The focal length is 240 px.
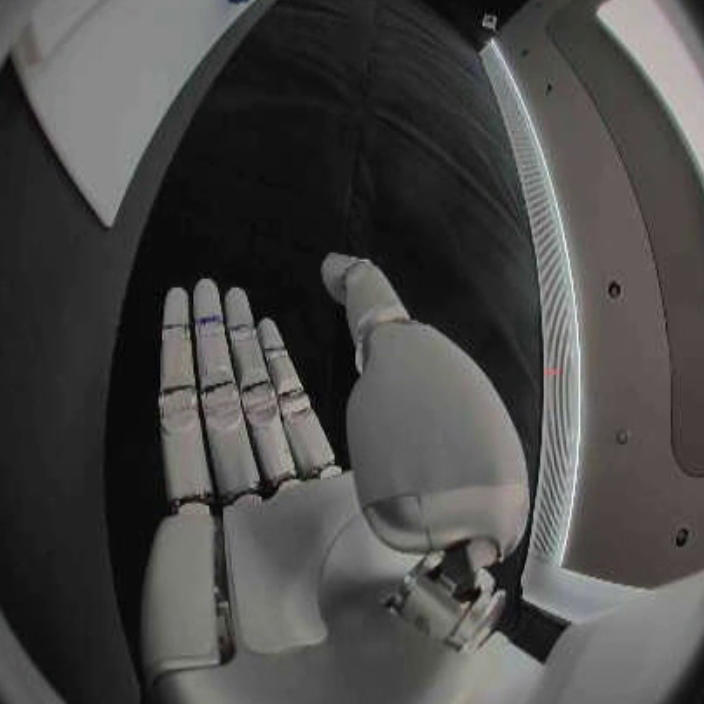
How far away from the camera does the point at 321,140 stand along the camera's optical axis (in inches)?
26.86

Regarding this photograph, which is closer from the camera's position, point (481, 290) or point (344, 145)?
point (344, 145)

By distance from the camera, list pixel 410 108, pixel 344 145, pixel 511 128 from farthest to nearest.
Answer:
pixel 511 128
pixel 410 108
pixel 344 145

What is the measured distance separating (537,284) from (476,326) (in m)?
0.832

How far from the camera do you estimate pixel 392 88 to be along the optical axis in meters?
0.868

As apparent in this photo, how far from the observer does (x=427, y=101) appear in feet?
3.176

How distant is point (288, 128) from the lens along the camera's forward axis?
2.076 feet

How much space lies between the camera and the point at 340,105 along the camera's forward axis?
2.391 feet

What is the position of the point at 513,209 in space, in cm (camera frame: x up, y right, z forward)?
(74.4, 108.7, 123.8)

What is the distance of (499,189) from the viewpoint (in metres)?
1.181

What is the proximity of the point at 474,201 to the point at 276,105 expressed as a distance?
3.287 feet

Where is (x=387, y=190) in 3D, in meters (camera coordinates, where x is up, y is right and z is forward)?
(0.478, 0.137, 0.782)

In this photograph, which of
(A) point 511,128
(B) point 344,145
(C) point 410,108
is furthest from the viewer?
(A) point 511,128

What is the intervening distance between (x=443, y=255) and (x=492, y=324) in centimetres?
36.8

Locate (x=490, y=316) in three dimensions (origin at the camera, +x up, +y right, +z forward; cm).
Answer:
(12.7, 64.6, 97.7)

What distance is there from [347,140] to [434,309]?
60.4cm

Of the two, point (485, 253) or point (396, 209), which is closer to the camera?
point (396, 209)

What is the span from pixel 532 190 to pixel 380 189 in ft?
5.217

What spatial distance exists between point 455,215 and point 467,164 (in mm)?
390

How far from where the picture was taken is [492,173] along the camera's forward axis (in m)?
1.171

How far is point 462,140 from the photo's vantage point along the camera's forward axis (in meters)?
1.063

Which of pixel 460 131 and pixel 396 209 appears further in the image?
pixel 460 131

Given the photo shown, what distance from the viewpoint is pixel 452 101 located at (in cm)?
108.7
